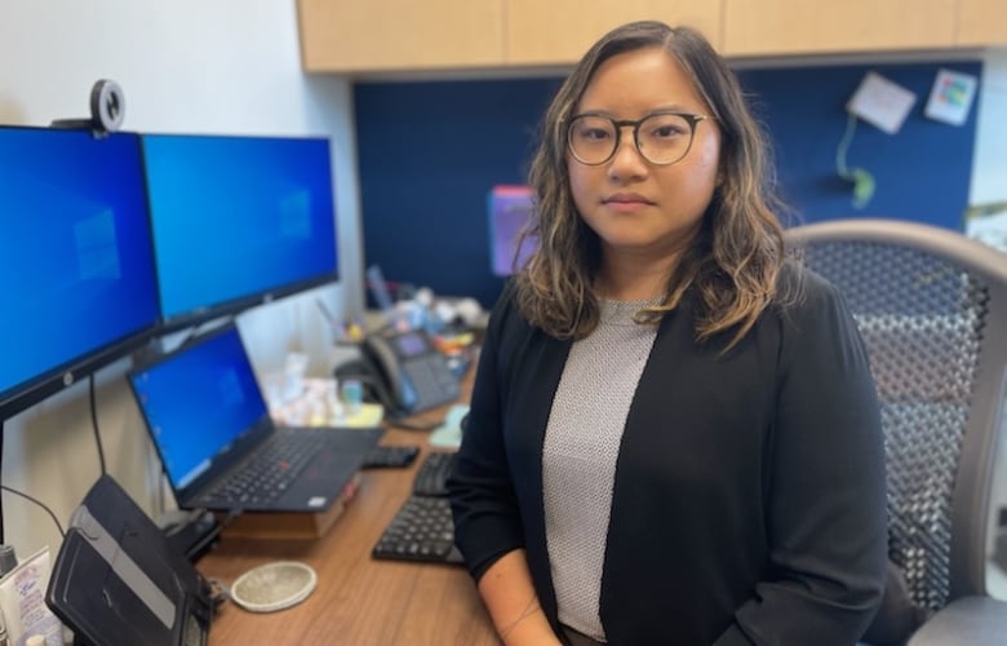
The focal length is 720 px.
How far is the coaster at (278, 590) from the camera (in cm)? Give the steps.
Endpoints: (229, 596), (317, 578)
Physical size ≈ 13.4 cm
Apparent size = √((317 - 229)² + (596 - 578)²) = 90 px
Distance = focal length × physical size / apparent size = 720 × 13.4 / 90 = 107.2 cm
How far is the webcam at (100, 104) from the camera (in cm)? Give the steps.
Endpoints: (58, 128), (112, 80)
Physical size ≈ 10.6 cm
Apparent size = √((112 - 58)² + (128 - 80)²) = 72 px
Distance = focal length × physical size / apparent size = 720 × 10.6 / 72 = 106.0 cm
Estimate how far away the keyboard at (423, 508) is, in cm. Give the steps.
Endpoints: (433, 451), (433, 563)
Physical size ≈ 18.8 cm
Apparent size = 563 - 451 = 112 px
Distance = focal length × physical size / apparent size = 720 × 18.8 / 112 = 120.9 cm
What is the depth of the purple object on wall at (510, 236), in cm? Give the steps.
Endpoints: (506, 185), (510, 274)
Physical size ≈ 28.2 cm
Apparent size = √((510 - 506)² + (274 - 185)²) = 89 px
Distance = focal length × physical size / apparent size = 720 × 28.2 / 89 = 228.1 cm
